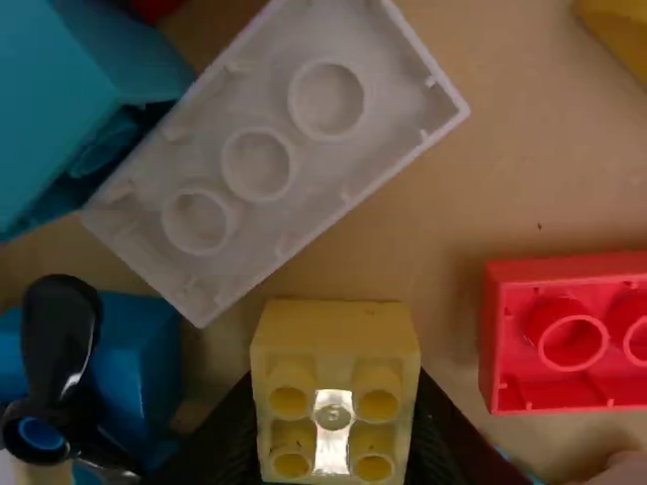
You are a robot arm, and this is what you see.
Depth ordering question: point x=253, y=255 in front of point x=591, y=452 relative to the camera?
yes
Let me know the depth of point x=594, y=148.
approx. 7.6 cm
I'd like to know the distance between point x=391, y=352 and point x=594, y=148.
approx. 5.6 cm
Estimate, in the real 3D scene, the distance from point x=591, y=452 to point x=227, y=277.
approx. 10.7 cm
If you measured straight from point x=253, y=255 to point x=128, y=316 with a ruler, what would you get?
approx. 3.5 cm
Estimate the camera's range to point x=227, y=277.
approx. 7.8 cm
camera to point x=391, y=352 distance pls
approx. 7.2 cm
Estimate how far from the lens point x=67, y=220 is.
approx. 8.8 cm
